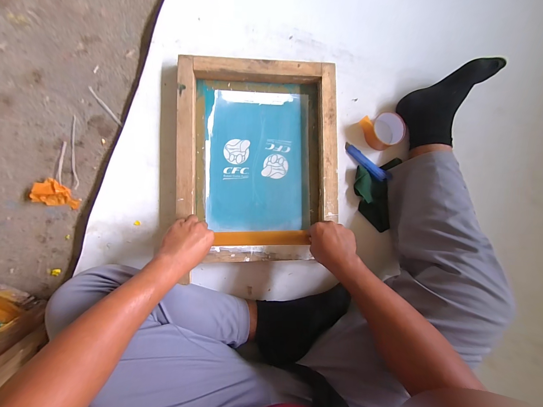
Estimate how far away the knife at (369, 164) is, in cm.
61.1
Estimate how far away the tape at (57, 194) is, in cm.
53.3
